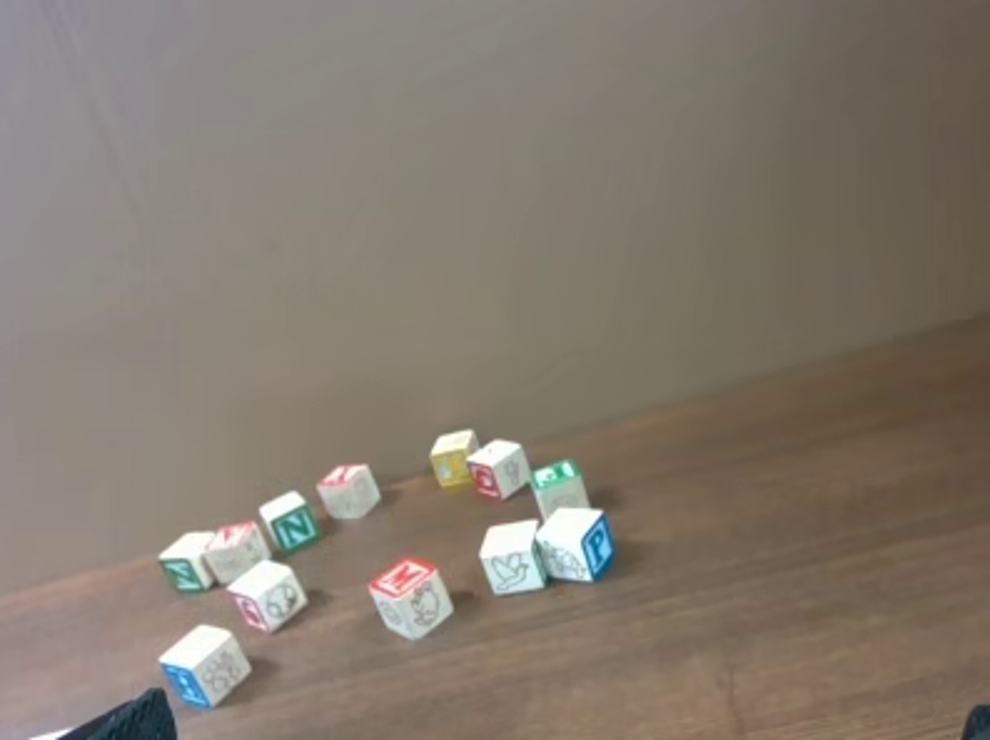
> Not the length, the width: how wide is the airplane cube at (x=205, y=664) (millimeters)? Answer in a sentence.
The physical width of the airplane cube at (x=205, y=664) comes out to 40 mm.
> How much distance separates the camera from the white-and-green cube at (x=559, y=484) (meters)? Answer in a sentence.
From the viewpoint of this photo, the white-and-green cube at (x=559, y=484) is 0.501 m away.
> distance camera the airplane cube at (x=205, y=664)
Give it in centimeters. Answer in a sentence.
Looking through the camera, the airplane cube at (x=205, y=664) is about 43.3 cm away.
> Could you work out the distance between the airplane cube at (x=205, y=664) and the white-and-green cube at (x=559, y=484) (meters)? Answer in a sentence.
The distance from the airplane cube at (x=205, y=664) to the white-and-green cube at (x=559, y=484) is 0.222 m.
